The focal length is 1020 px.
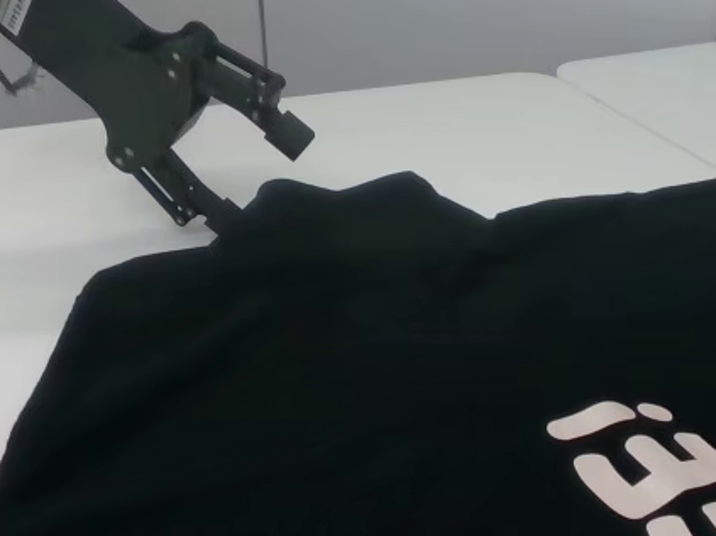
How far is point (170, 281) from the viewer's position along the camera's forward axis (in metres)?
0.491

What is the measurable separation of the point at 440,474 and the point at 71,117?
1.944 ft

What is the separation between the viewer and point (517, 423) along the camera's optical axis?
0.395 m

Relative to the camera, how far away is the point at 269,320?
0.465 m

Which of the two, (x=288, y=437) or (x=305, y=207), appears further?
(x=305, y=207)

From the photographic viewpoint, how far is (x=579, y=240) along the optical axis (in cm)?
52.7

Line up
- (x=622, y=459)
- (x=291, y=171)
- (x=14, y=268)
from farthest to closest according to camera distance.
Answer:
(x=291, y=171), (x=14, y=268), (x=622, y=459)

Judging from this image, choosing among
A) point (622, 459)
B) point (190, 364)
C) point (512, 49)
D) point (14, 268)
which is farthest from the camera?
point (512, 49)

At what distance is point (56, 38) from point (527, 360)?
0.252 metres

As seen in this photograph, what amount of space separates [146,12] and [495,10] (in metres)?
0.282

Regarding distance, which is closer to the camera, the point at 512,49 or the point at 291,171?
the point at 291,171

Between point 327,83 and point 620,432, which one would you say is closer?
point 620,432

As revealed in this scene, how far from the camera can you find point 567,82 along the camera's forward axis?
2.534 feet

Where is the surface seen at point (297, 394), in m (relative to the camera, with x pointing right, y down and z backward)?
(-0.025, 0.052, -0.417)

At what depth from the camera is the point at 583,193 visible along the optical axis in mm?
587

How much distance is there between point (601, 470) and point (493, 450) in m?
0.040

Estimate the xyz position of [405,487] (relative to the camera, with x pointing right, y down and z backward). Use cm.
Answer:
(1.7, 7.9, -36.4)

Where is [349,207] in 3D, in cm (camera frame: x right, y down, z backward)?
(-0.5, -3.3, -56.3)

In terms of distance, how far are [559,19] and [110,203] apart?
0.438m

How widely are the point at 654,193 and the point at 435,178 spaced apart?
128 mm

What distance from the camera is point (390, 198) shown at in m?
0.569

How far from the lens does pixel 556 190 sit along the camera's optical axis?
594 millimetres

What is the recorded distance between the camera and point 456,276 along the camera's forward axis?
1.629ft
